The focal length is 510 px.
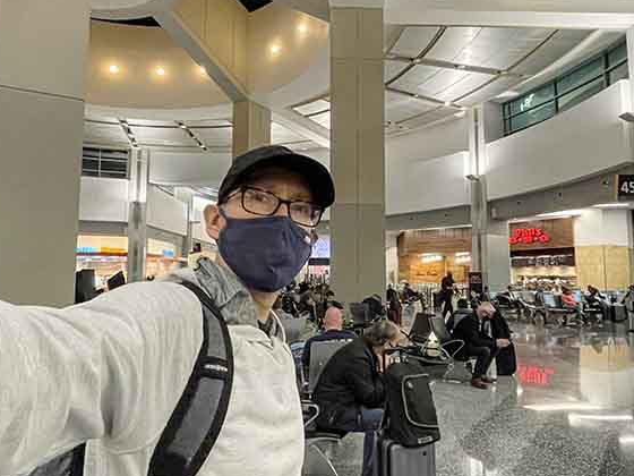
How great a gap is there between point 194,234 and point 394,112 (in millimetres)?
15172

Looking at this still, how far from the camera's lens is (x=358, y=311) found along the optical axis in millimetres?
7317

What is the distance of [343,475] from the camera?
4053 millimetres

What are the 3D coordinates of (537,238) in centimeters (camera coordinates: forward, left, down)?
(2126, -949, 1)

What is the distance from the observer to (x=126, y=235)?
21.9m

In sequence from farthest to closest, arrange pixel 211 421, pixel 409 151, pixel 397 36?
pixel 409 151
pixel 397 36
pixel 211 421

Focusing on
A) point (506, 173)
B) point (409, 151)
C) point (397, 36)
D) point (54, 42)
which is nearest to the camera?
point (54, 42)

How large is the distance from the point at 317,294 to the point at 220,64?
21.8ft

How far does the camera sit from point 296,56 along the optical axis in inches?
489

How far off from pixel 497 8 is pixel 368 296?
679 centimetres

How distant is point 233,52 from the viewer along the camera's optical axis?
13.0m

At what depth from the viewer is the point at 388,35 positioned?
36.7 feet

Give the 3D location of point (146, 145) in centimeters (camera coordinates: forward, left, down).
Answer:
(2141, 697, -384)

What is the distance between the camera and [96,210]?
21261mm

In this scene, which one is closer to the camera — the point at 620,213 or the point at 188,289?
the point at 188,289

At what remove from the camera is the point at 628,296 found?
1377cm

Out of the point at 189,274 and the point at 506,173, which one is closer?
the point at 189,274

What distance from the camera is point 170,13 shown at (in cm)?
1030

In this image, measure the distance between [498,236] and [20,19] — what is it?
58.3 ft

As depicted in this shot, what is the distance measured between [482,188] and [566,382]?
1264cm

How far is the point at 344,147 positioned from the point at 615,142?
8297 mm

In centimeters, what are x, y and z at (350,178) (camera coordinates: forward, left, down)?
(851, -59, -101)

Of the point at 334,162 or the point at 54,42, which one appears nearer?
the point at 54,42
